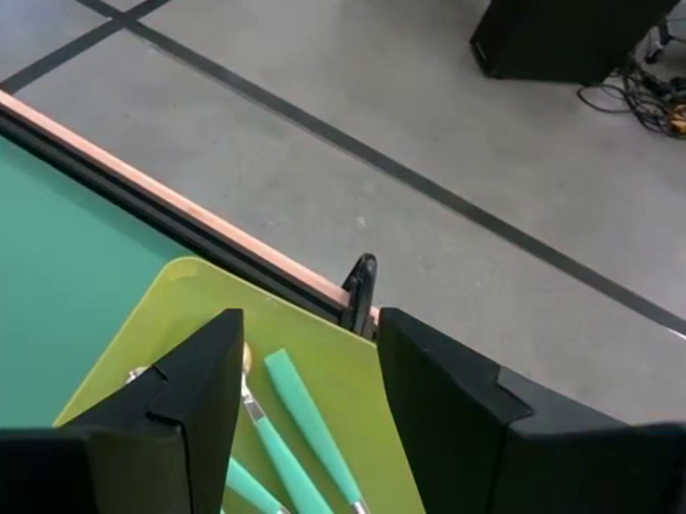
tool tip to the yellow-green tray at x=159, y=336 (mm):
244
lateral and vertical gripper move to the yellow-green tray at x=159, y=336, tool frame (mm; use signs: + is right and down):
[-95, 113]
